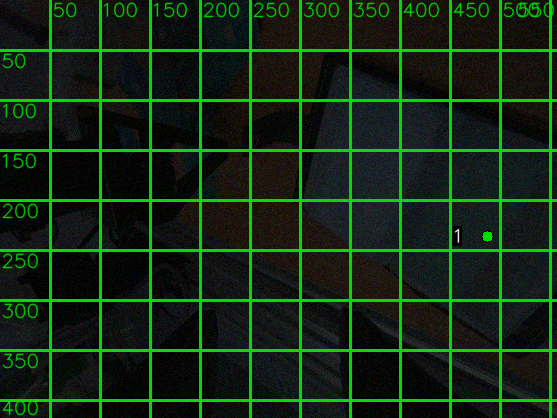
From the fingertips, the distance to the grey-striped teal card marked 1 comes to 11.2 centimeters.
